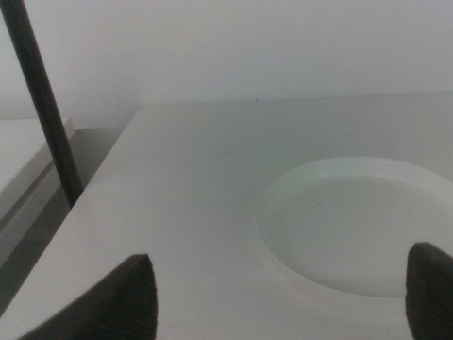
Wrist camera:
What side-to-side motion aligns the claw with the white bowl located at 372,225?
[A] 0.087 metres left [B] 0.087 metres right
B
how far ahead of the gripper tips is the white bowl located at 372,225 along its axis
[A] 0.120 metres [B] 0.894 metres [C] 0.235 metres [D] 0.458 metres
C
